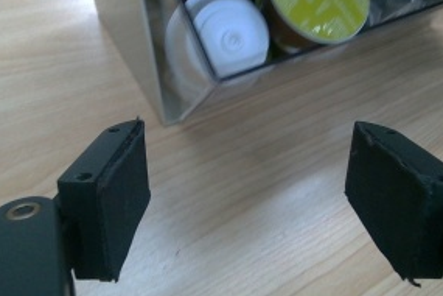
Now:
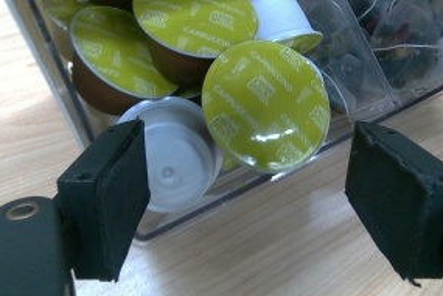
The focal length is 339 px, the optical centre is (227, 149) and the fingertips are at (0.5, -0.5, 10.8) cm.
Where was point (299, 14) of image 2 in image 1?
out of view
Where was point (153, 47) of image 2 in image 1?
out of view
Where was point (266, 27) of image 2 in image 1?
out of view
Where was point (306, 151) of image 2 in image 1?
[351, 29]
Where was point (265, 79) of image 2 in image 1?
out of view
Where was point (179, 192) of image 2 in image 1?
[242, 52]
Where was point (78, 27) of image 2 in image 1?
out of view
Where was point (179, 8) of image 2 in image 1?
out of view
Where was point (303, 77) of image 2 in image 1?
out of view
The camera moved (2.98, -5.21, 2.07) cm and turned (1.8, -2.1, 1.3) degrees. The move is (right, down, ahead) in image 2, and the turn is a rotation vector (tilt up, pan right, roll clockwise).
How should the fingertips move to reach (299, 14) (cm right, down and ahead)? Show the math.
In image 1: out of view, so can't triangulate
Depth by eye ~ 16.4 cm
Right of the camera = (x - centre x) * depth / focal length = (299 - 227) * 16.4 / 339 = 3.5 cm
Down from the camera = (y - centre y) * depth / focal length = (14 - 149) * 16.4 / 339 = -6.5 cm
Offset = (right, down, depth) - fingertips = (3.5, -6.5, 16.4) - (0.5, -0.5, 10.8) = (3.0, -6.0, 5.6) cm
Would the fingertips close on that exact spot? no
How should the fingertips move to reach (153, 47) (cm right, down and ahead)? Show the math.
In image 1: out of view, so can't triangulate
Depth by eye ~ 14.1 cm
Right of the camera = (x - centre x) * depth / focal length = (153 - 227) * 14.1 / 339 = -3.1 cm
Down from the camera = (y - centre y) * depth / focal length = (47 - 149) * 14.1 / 339 = -4.2 cm
Offset = (right, down, depth) - fingertips = (-3.1, -4.2, 14.1) - (0.5, -0.5, 10.8) = (-3.6, -3.7, 3.3) cm
Would the fingertips close on that exact spot? no
